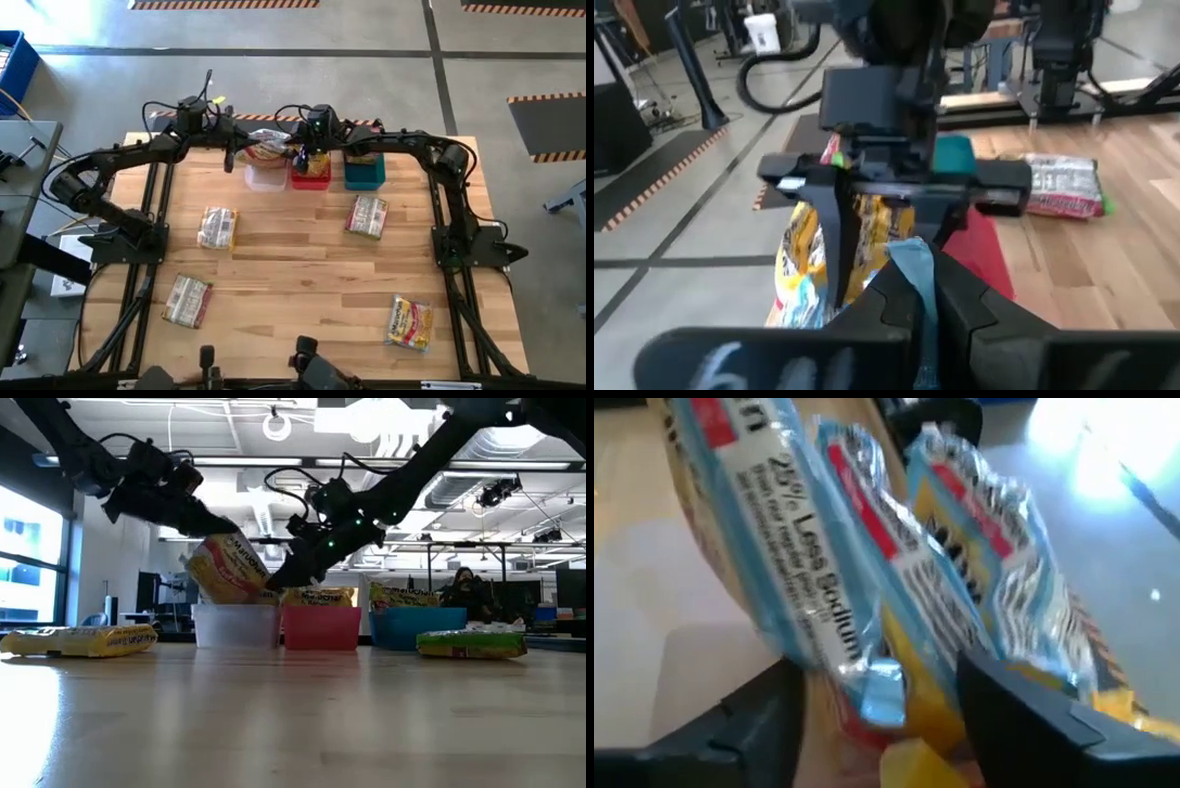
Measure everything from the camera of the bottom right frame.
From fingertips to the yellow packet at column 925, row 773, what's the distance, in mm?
Around 28 millimetres
